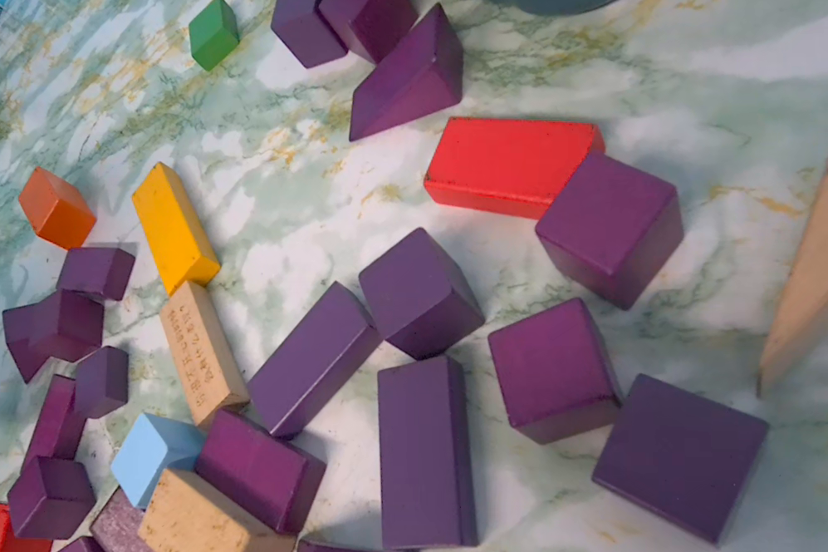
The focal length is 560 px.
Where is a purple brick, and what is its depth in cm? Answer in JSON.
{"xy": [332, 339], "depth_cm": 22.4}
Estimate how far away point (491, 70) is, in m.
0.237
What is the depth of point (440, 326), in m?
0.196
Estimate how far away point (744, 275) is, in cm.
16.5
